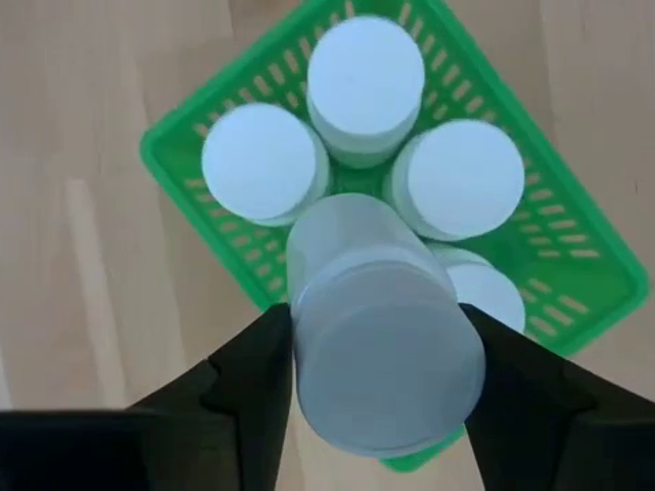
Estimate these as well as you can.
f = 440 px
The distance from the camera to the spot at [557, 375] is 6.7 cm.
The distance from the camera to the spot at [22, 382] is 22.9 cm.
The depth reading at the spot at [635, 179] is 20.6 cm.
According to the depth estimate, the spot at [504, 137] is 14.1 cm from the camera.
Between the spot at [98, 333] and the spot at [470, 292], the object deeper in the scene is the spot at [98, 333].
